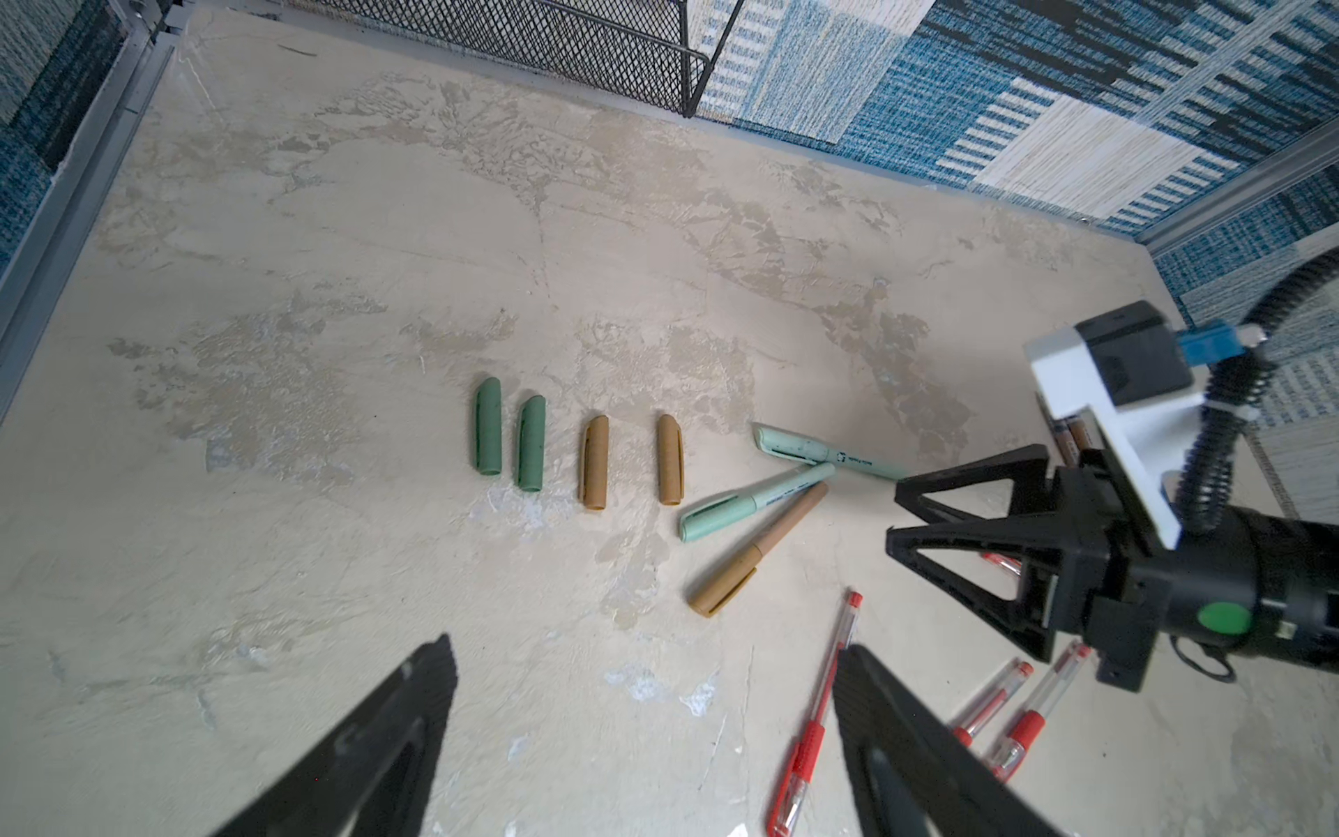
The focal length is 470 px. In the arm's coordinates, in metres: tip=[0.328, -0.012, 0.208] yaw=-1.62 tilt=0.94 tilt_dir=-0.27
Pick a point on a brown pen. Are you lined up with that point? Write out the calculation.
Brown pen: pixel (718, 591)
Going straight down, the gripper lands at: (540, 656)
Error right in the image ≈ 0.106 m
Error up in the image ≈ 0.033 m
Image right, in the arm's axes = (cos(yaw), sin(yaw)) = (cos(-1.62), sin(-1.62)) = (-0.049, -0.999)
Image up, in the arm's axes = (-sin(yaw), cos(yaw)) = (0.999, -0.049)
Move = error right × image right + error up × image up = 0.106 × (-0.049, -0.999) + 0.033 × (0.999, -0.049) = (0.028, -0.108) m
New position = tip + move = (0.328, -0.012) + (0.028, -0.108) = (0.356, -0.120) m
Distance to move = √(0.028² + (-0.108)²) = 0.112 m
Lined up (within 0.02 m)? 0.112 ≥ 0.02, so no
